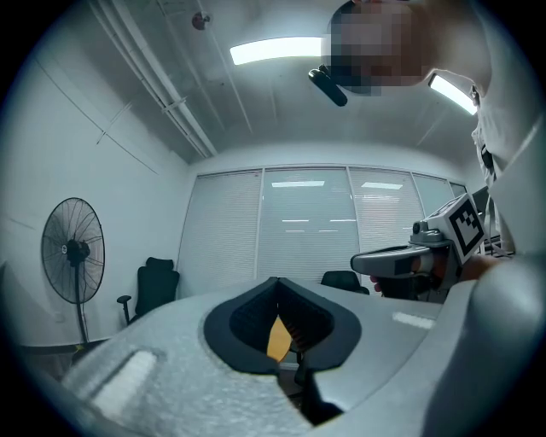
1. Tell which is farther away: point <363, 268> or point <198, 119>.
point <198, 119>
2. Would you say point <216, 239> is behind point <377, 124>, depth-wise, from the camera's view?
no
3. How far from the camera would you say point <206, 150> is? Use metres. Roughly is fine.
1.8 meters
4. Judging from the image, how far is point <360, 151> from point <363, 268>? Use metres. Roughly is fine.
2.1 meters
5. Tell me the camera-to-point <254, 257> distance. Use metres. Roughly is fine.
1.3 meters
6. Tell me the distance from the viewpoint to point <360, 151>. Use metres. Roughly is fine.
1.6 meters
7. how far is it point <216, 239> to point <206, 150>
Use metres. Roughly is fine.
1.4 meters
